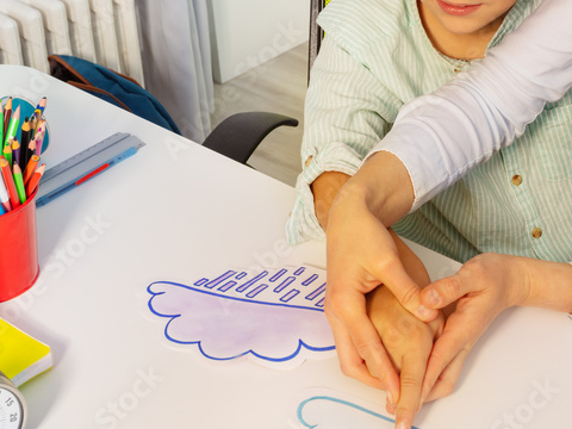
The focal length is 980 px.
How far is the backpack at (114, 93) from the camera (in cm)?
195.8
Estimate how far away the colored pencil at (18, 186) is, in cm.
91.5
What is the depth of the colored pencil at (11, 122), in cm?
92.8
